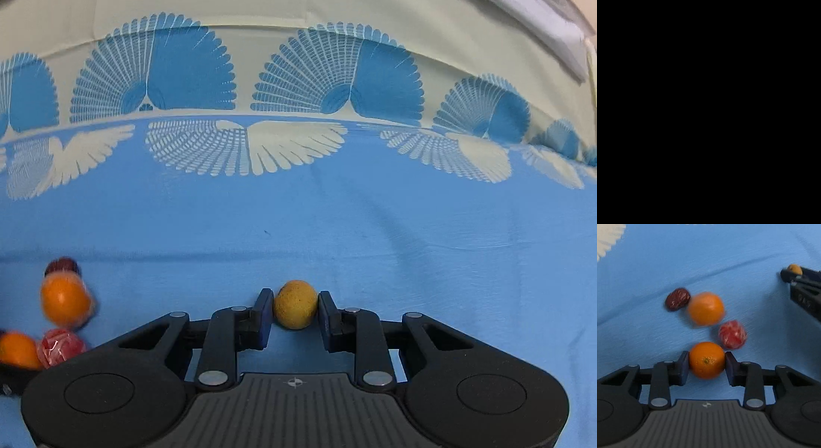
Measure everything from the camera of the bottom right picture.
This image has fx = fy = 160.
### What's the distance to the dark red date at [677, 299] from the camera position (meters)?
Roughly 0.177 meters.

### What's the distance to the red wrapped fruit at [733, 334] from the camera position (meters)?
Roughly 0.151 meters.

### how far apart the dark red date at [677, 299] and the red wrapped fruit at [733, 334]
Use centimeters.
Looks like 7.2 centimeters.

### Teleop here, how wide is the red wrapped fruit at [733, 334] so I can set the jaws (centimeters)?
Somewhere near 2.6 centimeters.

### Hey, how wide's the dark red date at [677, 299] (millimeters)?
It's about 22 millimeters across.

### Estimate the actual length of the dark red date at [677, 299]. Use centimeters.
I'd guess 3.2 centimeters.

